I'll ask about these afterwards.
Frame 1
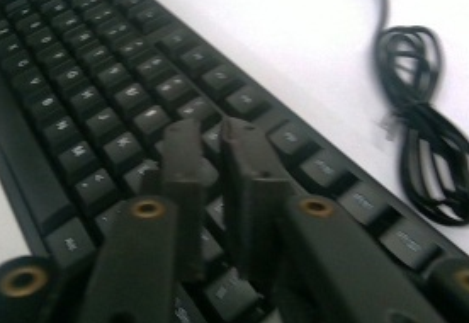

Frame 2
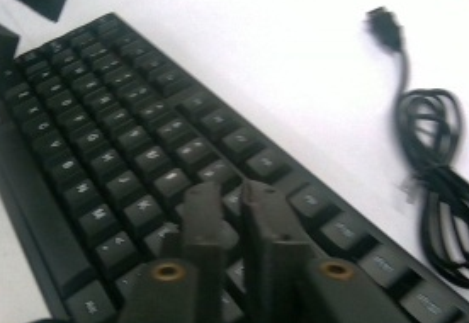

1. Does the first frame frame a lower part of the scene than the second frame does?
Yes.
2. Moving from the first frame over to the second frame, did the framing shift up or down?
Up.
